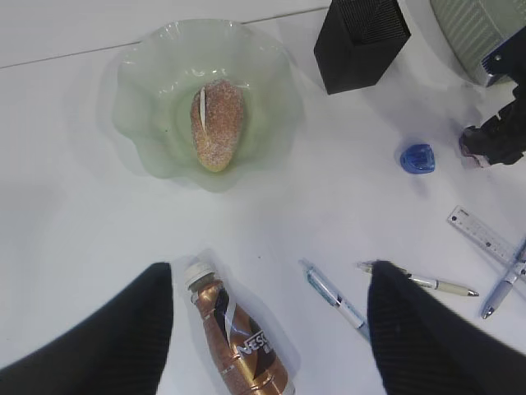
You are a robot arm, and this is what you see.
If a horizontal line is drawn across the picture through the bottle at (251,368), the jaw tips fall above it.
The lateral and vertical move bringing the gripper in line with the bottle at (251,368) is 0.6in to the left and 9.0in down.
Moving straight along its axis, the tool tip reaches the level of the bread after 13.5in.
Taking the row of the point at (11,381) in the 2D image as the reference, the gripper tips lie above it.
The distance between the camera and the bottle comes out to 15.2in.
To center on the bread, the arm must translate left.
